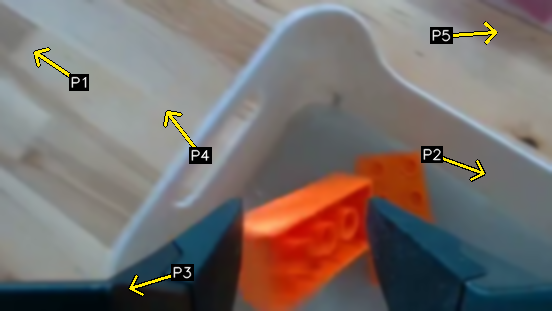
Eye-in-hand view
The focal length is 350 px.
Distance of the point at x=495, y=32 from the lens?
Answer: ~0.206 m.
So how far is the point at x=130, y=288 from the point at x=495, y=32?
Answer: ~0.241 m.
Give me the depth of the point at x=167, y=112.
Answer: ~0.215 m.
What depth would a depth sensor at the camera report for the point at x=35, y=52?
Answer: ~0.231 m.
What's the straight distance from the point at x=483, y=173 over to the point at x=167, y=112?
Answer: ~0.179 m.
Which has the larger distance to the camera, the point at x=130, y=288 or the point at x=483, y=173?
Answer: The point at x=483, y=173.
